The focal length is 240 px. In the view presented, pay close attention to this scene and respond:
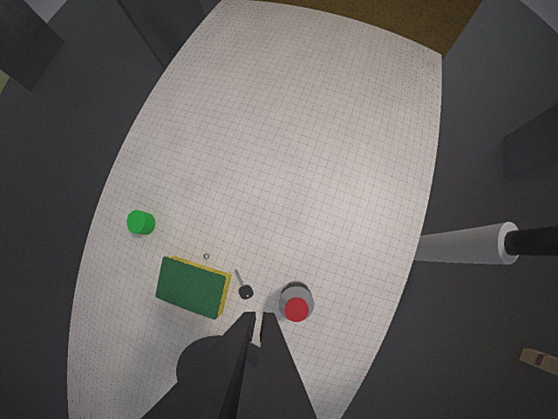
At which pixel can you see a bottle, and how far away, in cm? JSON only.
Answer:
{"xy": [296, 301], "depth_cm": 28.2}

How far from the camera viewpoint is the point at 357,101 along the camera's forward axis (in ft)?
1.417

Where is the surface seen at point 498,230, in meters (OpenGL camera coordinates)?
(0.455, -0.043, -0.362)

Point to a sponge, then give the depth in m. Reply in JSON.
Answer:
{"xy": [193, 286], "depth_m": 0.354}

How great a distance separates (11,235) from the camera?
1125 millimetres

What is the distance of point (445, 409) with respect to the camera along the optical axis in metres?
0.795

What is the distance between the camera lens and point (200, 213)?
41.4cm

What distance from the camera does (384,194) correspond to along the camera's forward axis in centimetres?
40.0

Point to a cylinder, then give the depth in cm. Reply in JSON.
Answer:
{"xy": [140, 223], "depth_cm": 37.9}

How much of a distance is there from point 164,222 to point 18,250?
6.408ft

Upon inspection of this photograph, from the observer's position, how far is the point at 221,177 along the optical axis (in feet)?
1.386

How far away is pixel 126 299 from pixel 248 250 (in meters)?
0.274

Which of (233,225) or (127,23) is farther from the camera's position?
(127,23)

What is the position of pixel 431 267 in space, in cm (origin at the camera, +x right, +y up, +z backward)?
(69.3, -26.4, -94.3)

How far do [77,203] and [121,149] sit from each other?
1.080 metres

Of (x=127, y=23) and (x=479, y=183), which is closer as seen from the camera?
(x=479, y=183)

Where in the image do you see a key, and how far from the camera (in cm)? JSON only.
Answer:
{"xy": [243, 288], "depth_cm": 38.6}

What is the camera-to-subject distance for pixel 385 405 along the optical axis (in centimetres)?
84.2

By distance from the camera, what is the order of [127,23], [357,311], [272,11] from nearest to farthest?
[357,311] → [272,11] → [127,23]

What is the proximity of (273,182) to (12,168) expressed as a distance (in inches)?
100.38

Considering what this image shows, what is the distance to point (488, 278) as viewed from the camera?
35.62 inches
